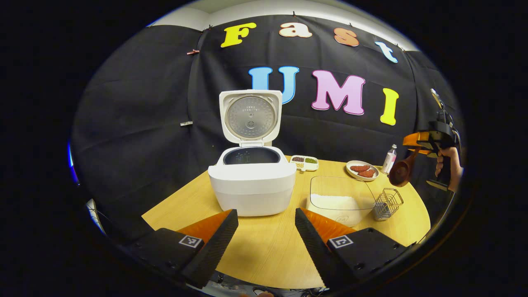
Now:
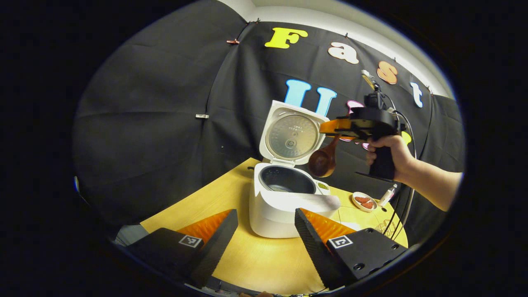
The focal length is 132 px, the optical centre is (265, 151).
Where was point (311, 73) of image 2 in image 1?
[268, 57]
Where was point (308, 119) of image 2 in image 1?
[258, 97]
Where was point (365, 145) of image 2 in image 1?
[347, 109]
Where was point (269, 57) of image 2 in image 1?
[228, 55]
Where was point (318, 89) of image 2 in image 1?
[280, 69]
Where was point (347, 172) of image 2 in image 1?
[336, 141]
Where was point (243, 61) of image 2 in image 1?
[207, 66]
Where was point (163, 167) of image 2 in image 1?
[165, 174]
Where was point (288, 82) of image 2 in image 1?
[251, 71]
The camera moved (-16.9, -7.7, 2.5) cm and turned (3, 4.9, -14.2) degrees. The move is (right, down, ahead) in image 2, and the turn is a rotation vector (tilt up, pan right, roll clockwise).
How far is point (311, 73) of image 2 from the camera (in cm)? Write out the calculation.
Same point in image 1: (268, 57)
Lens distortion: too large to triangulate
Depth by eye: about 69.3 cm
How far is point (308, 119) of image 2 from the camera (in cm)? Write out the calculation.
Same point in image 1: (258, 97)
Lens distortion: too large to triangulate
Depth by eye: about 44.7 cm
